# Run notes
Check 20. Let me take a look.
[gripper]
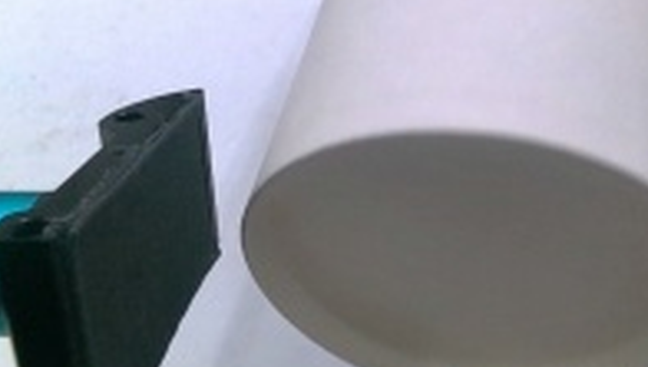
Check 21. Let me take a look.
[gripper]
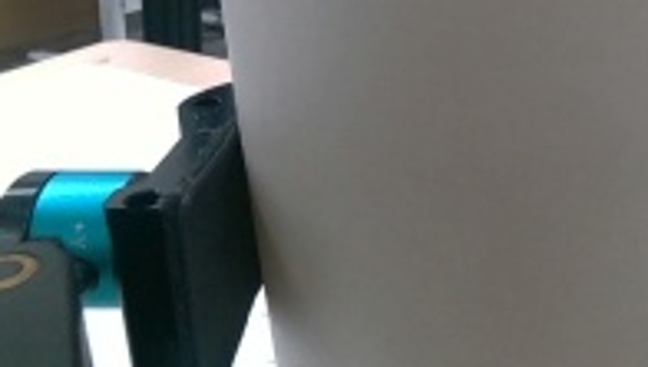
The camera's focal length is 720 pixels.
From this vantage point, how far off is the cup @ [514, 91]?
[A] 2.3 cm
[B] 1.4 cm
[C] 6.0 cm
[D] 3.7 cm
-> [C]
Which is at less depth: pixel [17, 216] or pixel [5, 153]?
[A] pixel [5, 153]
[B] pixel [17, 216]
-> [B]
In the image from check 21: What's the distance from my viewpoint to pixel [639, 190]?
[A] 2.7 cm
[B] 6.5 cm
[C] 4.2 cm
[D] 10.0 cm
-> [B]
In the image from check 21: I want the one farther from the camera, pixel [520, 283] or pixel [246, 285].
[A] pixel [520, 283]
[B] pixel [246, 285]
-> [B]
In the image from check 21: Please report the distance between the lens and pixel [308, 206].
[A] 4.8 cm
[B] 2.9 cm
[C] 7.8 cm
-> [C]
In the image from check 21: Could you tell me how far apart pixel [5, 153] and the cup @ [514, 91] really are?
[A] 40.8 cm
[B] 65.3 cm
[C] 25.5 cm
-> [A]
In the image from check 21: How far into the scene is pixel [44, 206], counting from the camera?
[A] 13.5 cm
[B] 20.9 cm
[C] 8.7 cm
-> [C]
